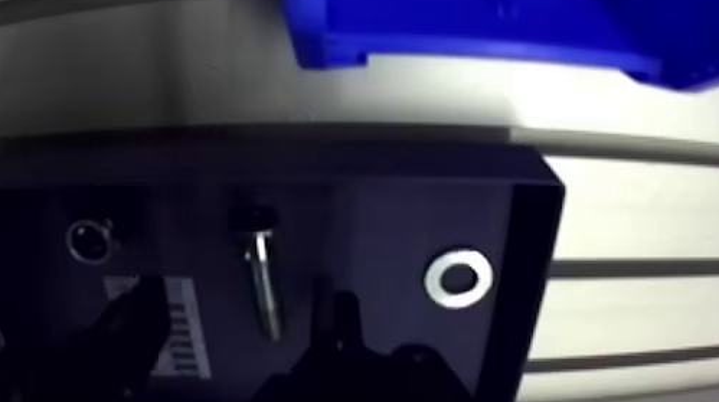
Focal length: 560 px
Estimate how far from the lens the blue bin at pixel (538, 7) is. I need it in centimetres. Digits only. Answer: 13.4
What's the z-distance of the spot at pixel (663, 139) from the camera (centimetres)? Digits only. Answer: 17.5
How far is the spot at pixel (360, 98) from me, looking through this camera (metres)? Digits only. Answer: 0.168
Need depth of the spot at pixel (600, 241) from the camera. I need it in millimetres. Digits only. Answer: 193
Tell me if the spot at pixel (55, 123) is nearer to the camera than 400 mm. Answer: yes
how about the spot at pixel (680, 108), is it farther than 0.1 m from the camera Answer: yes
